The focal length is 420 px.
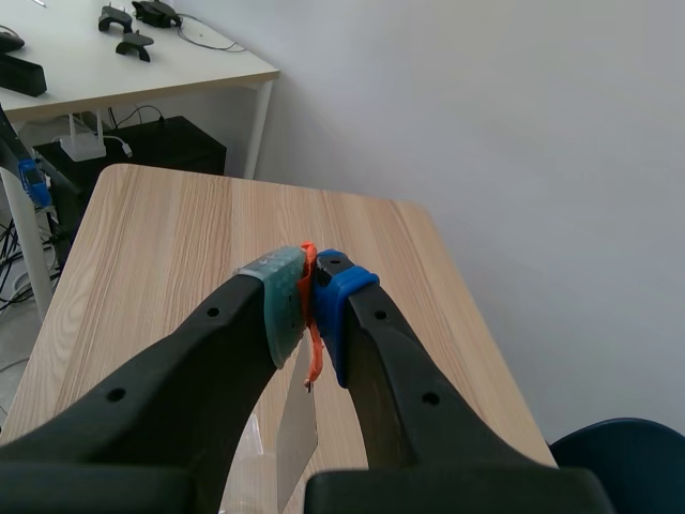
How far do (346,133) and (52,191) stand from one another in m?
0.773

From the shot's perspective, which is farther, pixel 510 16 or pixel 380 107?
pixel 380 107

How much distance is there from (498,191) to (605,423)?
1.812ft

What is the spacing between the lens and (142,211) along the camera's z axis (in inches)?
24.76

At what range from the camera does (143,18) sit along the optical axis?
1119mm

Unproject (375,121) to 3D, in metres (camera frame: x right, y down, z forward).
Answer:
(0.067, -0.343, 1.076)

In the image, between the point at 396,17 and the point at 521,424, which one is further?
the point at 396,17

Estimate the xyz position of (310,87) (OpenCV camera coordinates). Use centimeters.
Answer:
(-10.4, -45.9, 114.2)

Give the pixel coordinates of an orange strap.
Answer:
[316,359]

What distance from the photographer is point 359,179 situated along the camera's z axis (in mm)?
1185

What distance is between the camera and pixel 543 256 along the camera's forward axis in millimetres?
977

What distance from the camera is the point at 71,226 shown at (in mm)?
1060

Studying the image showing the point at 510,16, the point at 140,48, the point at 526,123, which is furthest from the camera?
the point at 140,48

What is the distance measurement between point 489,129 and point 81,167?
0.986 m

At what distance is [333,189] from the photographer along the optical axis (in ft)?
4.115

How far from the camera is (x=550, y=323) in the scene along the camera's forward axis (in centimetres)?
103.8

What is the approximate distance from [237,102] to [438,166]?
2.157 feet

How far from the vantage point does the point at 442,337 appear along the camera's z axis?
0.621 m
